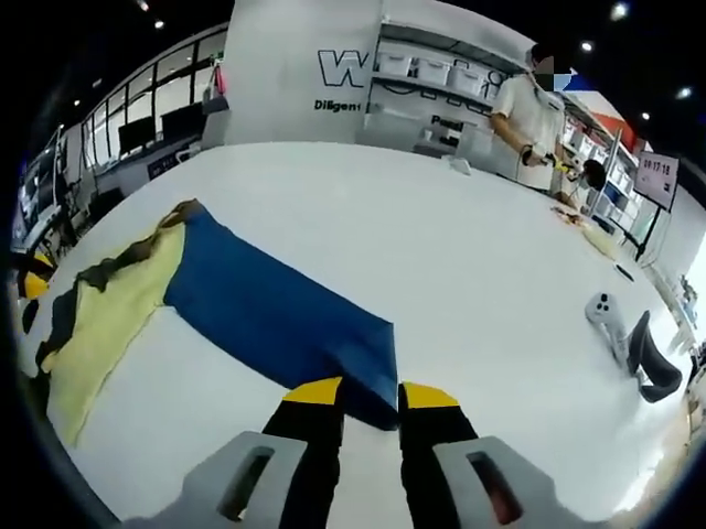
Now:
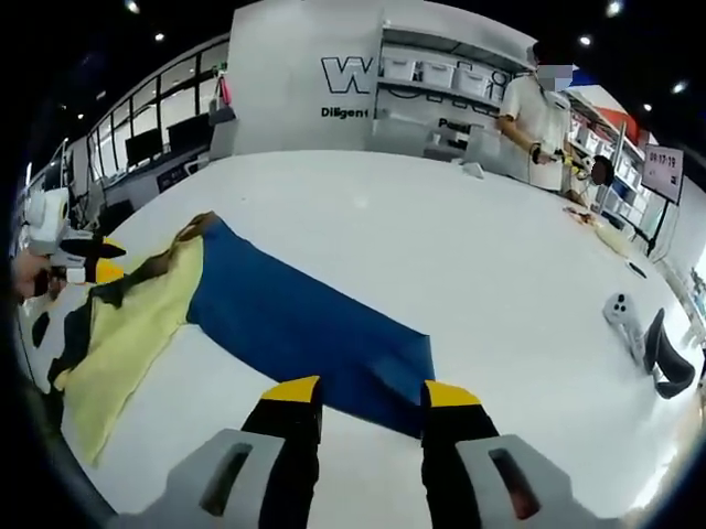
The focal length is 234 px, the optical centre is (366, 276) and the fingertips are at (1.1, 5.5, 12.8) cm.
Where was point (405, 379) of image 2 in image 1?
[369, 368]
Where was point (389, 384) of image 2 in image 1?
[353, 373]
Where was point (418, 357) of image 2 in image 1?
[381, 345]
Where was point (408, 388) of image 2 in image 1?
[372, 378]
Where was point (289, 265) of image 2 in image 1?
[266, 252]
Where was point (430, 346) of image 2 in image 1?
[393, 333]
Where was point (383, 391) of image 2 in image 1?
[347, 380]
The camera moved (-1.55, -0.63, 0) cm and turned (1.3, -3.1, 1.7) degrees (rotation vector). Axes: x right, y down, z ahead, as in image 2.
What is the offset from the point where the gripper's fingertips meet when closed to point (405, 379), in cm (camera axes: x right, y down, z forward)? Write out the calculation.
Same point in image 1: (369, 368)
Lens distortion: too large to triangulate
Depth by eye ≈ 16.9 cm
Right of the camera ≈ 3.1 cm
Down from the camera ≈ 8.2 cm
From the fingertips = (right, down, depth) − fingertips = (3.1, 8.2, 16.9) − (1.1, 5.5, 12.8) = (2.0, 2.7, 4.1) cm
Between the fingers? no
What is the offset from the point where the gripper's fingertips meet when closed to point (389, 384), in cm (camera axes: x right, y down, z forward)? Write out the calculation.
Same point in image 1: (353, 373)
Lens distortion: too large to triangulate
Depth by eye ≈ 16.5 cm
Right of the camera ≈ 1.8 cm
Down from the camera ≈ 8.3 cm
From the fingertips = (right, down, depth) − fingertips = (1.8, 8.3, 16.5) − (1.1, 5.5, 12.8) = (0.7, 2.8, 3.7) cm
Between the fingers? no
